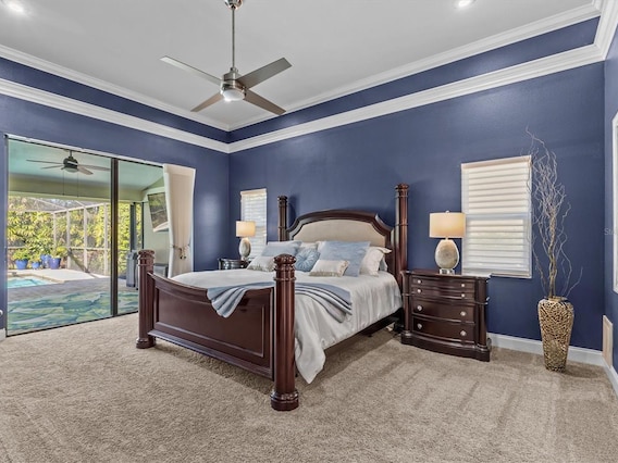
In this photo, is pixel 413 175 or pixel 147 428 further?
pixel 413 175

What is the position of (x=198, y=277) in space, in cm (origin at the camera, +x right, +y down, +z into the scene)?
(-114, 48, 343)

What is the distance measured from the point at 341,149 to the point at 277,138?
128 centimetres

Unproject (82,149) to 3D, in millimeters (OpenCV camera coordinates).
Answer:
(-3055, -1107, 4403)

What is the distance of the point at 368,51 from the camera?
3.93m

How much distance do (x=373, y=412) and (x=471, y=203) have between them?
2.60 meters

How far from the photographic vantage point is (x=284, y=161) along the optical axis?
5.61 m

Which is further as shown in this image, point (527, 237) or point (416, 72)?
point (416, 72)

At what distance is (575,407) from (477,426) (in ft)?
2.71

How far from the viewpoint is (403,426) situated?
7.01ft

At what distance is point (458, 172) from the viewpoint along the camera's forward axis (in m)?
3.93

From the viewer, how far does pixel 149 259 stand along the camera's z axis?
3.55 m

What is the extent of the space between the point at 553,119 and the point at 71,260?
6.07m

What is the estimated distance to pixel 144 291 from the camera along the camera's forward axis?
11.4 feet

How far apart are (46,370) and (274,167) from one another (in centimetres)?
405

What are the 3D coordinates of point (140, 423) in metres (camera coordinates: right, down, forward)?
(-1.08, 1.23, 2.11)

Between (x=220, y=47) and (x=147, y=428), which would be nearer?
(x=147, y=428)

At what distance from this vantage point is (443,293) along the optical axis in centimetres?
350

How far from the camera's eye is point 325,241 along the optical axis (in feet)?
14.8

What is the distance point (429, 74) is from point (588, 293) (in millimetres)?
2894

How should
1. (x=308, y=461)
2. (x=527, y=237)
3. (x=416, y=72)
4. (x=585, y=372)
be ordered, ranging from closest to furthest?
(x=308, y=461) < (x=585, y=372) < (x=527, y=237) < (x=416, y=72)

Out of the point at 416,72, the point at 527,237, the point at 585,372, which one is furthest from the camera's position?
the point at 416,72

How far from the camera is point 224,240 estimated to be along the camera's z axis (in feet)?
20.9
